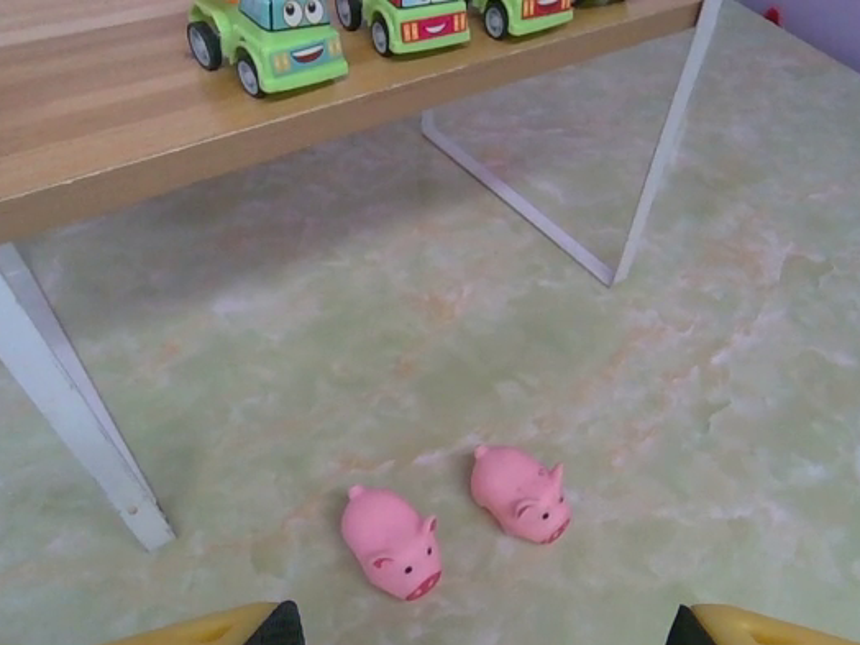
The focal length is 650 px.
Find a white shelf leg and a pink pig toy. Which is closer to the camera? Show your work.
White shelf leg: pixel (0, 296), depth ≈ 16.1 cm
Pink pig toy: pixel (522, 493), depth ≈ 27.1 cm
Depths: 16.1 < 27.1
Closer to the camera: white shelf leg
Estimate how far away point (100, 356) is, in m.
0.326
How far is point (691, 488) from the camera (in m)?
0.309
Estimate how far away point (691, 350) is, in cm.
36.6
